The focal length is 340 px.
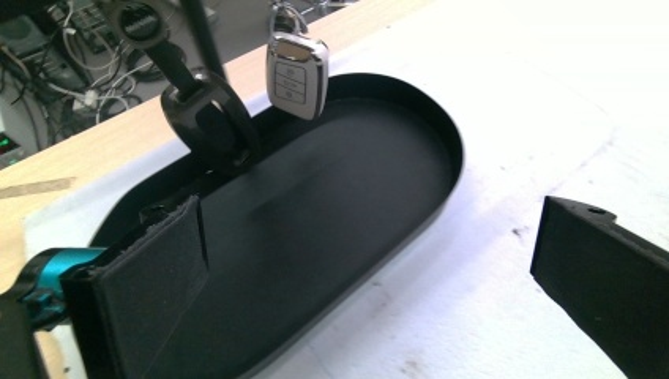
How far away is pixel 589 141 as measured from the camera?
0.991 ft

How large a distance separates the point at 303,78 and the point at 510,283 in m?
0.20

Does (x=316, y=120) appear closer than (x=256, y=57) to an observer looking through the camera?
Yes

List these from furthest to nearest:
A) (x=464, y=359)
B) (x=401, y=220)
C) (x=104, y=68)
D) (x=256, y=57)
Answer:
1. (x=104, y=68)
2. (x=256, y=57)
3. (x=401, y=220)
4. (x=464, y=359)

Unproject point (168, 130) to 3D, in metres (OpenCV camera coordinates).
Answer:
(-0.165, -0.059, 0.338)

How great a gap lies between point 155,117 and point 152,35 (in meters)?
0.20

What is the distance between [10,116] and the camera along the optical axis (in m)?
1.04

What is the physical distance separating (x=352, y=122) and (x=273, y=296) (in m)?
0.17

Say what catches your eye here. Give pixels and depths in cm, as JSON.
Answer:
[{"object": "silver car key fob", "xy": [295, 76], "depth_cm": 21.2}, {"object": "black key fob", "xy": [212, 120], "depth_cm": 22.8}]

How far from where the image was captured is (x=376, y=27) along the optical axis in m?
0.41

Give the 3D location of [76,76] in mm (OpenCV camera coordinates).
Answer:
(-919, -402, 1208)

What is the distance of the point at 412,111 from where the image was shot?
1.035ft

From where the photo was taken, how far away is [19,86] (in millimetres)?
1124

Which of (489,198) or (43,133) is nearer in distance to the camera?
(489,198)

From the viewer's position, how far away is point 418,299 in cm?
23.5

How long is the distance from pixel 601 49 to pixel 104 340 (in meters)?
0.48

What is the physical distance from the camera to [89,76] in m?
1.25

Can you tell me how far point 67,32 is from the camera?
112.2cm
